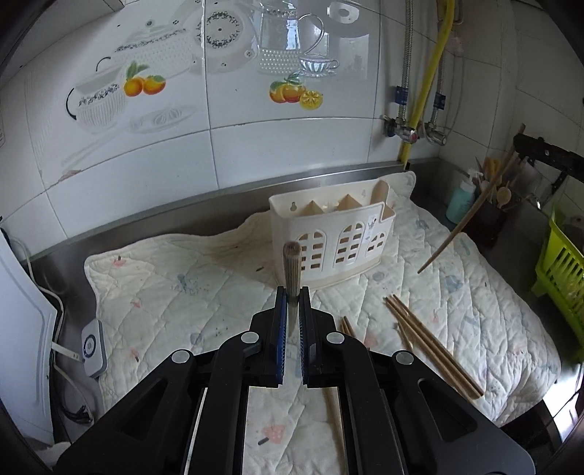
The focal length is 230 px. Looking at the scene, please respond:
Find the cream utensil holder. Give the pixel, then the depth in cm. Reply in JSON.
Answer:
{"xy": [332, 249], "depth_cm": 30.5}

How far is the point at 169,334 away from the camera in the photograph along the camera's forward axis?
0.889 ft

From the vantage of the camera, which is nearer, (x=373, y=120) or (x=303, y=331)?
(x=303, y=331)

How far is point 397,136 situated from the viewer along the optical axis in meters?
0.469

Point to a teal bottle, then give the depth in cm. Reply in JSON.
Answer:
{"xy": [460, 205], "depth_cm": 47.8}

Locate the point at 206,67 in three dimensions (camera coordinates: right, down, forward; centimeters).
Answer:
(-12.7, -24.3, 23.8)

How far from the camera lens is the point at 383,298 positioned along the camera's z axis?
0.331 m

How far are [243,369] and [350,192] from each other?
1.036 feet

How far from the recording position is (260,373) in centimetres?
6.5

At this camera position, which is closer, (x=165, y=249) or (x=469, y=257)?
(x=165, y=249)

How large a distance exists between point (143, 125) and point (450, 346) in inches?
22.31

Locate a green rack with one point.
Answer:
(562, 274)

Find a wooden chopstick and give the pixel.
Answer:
[292,263]

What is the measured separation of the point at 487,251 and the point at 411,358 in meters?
0.586

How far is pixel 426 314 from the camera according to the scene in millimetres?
302

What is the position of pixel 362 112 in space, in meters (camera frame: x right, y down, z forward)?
(0.139, -0.251, 0.395)

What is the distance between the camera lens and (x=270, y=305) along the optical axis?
32.3cm

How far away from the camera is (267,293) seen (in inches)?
13.38

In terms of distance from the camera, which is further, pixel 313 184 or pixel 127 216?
pixel 313 184

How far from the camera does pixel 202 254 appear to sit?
383 millimetres

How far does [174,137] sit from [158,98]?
6.9 cm

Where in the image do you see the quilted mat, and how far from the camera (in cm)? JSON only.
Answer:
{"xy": [164, 285], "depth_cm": 33.7}
